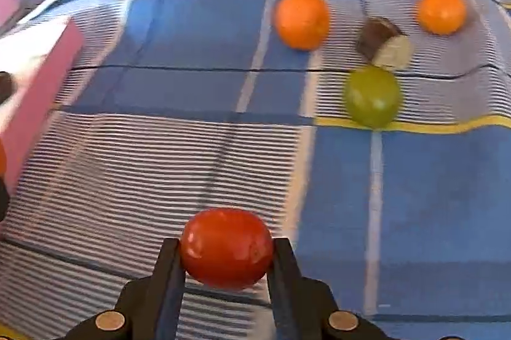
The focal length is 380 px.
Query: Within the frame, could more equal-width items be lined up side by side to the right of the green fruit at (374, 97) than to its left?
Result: no
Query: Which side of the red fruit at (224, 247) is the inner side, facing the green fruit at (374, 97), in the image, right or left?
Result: right
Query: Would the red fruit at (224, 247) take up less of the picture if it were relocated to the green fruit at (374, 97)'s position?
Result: yes
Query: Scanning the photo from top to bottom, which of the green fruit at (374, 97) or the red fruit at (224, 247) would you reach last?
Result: the red fruit
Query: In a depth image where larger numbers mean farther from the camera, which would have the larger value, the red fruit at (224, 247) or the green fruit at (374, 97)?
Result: the green fruit
